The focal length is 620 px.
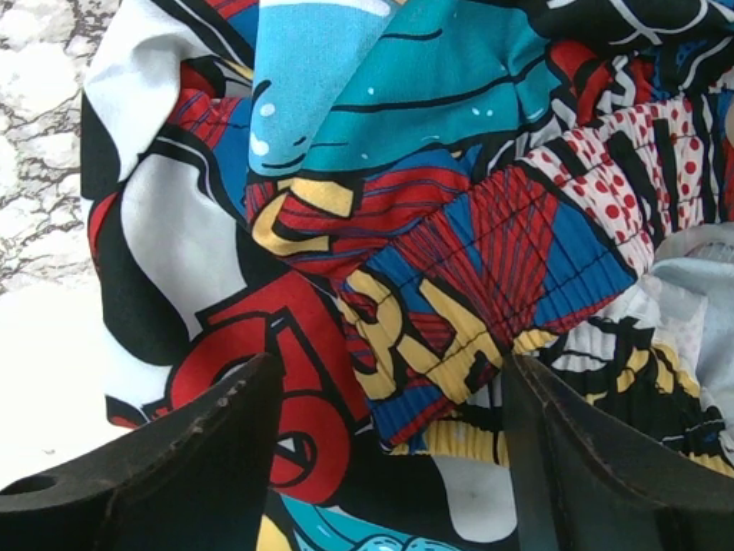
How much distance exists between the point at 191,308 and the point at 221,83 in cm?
5.5

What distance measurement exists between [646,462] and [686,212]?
0.096m

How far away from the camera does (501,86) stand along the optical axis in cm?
13.5

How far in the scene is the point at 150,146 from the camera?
15.4cm

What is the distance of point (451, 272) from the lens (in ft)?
0.454

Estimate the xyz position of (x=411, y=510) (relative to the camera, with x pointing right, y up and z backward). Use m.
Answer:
(0.012, -0.064, -0.165)

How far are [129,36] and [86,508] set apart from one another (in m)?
0.118

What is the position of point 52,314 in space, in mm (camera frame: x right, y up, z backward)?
(-115, -14, -238)

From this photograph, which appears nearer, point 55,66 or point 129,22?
point 129,22

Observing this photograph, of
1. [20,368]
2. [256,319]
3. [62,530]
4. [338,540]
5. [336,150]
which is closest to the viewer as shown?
[62,530]

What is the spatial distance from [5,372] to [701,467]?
249 mm

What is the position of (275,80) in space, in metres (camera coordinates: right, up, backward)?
(-0.019, 0.041, -0.133)

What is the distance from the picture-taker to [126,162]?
15.5 cm

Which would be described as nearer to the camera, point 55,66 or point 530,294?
point 530,294

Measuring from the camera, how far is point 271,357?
0.146 meters

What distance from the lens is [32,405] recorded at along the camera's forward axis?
24.8 centimetres

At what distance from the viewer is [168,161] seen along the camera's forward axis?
15.6cm

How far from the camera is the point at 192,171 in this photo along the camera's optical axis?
15.6 cm

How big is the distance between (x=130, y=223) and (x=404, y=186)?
0.070 meters

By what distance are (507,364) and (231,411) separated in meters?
0.062

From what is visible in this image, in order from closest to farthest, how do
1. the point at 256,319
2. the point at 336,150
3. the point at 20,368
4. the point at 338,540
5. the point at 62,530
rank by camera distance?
1. the point at 62,530
2. the point at 336,150
3. the point at 256,319
4. the point at 338,540
5. the point at 20,368

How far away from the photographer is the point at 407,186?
134mm

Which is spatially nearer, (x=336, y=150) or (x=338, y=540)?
(x=336, y=150)
